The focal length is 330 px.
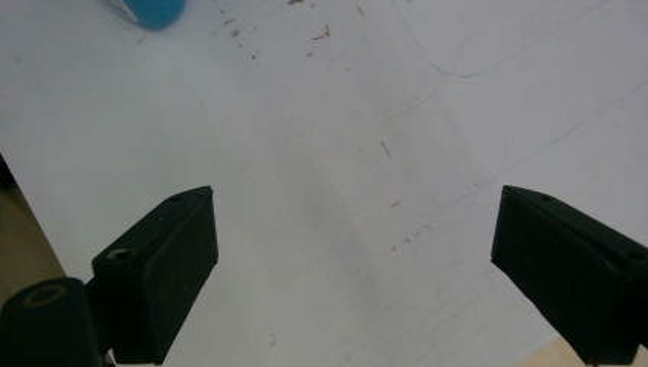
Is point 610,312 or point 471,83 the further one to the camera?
point 471,83

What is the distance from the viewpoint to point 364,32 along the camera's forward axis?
0.24 m

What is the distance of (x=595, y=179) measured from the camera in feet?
0.80

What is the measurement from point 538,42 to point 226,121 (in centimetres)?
24.0

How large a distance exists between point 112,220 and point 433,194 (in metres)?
0.23

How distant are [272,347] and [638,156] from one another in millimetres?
299

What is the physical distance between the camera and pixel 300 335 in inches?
8.96

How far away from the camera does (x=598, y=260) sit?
0.06 meters

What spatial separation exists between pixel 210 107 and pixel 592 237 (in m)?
0.23

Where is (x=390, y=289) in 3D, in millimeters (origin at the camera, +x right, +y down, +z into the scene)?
(47, 74, 232)

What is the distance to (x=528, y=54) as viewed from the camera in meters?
0.25

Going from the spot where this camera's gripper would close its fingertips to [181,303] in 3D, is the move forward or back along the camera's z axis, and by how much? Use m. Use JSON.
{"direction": "back", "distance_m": 0.036}

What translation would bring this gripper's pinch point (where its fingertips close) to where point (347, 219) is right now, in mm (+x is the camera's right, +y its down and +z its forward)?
(8, 19, 122)

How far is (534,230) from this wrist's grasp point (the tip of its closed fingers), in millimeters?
53

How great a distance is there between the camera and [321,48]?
0.797 ft

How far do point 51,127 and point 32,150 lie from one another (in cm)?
2.0

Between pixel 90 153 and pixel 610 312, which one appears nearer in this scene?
pixel 610 312

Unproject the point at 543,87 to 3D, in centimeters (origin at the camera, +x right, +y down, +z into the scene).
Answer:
(16.4, -7.1, 24.6)

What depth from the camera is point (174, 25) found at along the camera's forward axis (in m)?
0.24

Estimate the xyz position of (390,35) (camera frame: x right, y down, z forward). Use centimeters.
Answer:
(5.0, -10.9, 24.5)

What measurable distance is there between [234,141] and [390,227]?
0.13m

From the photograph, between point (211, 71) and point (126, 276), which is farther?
point (211, 71)

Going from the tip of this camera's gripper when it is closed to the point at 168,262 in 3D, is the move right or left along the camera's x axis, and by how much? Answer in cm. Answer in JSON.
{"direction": "left", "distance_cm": 4.1}

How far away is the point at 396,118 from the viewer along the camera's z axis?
24.1 cm

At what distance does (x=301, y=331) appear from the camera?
0.23 m
